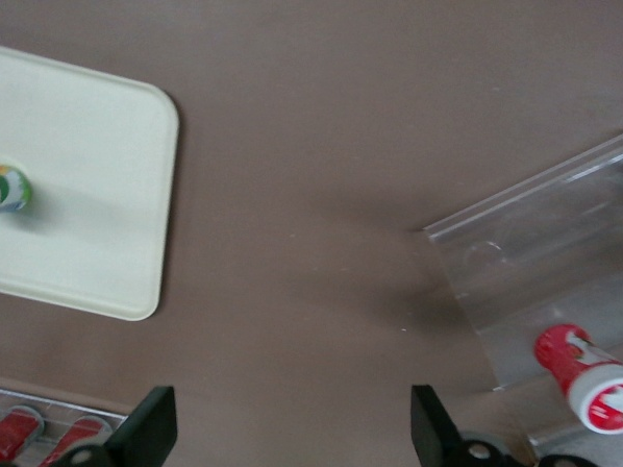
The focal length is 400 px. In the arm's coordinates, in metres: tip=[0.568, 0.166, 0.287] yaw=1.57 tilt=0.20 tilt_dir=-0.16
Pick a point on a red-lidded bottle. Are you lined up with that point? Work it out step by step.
Red-lidded bottle: at (592, 378)
Where the gripper would land: (321, 211)
Offset right in the picture ≈ 0.211 m
Offset up in the picture ≈ -0.095 m
Picture right, in the arm's axes = (cos(yaw), sin(yaw)) = (cos(1.57), sin(1.57)) = (0.001, 1.000)
Picture up, in the arm's axes = (-sin(yaw), cos(yaw)) = (-1.000, 0.001)
Move = offset right · picture right + offset up · picture up = 0.211 · (0.001, 1.000) + (-0.095) · (-1.000, 0.001) = (0.095, 0.211) m
Target = tip + move = (0.568, 0.166) + (0.095, 0.211) = (0.663, 0.377) m
Distance to move = √(0.095² + 0.211²) = 0.231 m
Lined up (within 0.02 m)? 0.231 ≥ 0.02, so no
